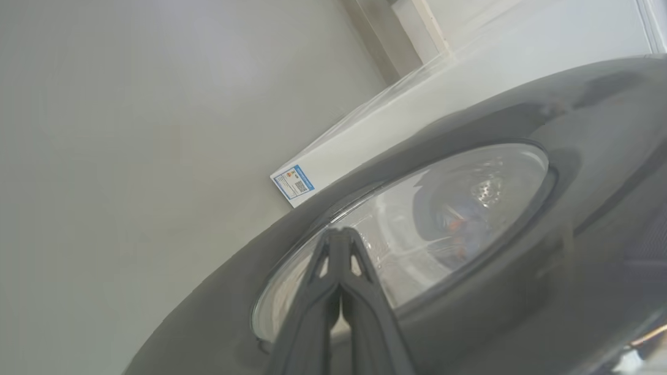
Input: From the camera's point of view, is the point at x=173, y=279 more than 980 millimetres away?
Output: No
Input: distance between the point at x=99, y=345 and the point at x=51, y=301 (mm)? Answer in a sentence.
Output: Taking depth into account, the point at x=99, y=345 and the point at x=51, y=301 are 97 millimetres apart.
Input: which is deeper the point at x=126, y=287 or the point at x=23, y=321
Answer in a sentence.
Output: As for the point at x=126, y=287 and the point at x=23, y=321, the farther away is the point at x=126, y=287.
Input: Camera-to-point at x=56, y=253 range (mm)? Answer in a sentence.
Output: Looking through the camera, the point at x=56, y=253 is about 474 millimetres away.
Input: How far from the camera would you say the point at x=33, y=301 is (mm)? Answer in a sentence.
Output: The point at x=33, y=301 is at a depth of 432 millimetres.
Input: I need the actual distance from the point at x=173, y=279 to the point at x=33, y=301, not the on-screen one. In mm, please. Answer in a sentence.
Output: The point at x=33, y=301 lies at a distance from the point at x=173, y=279 of about 196 millimetres.
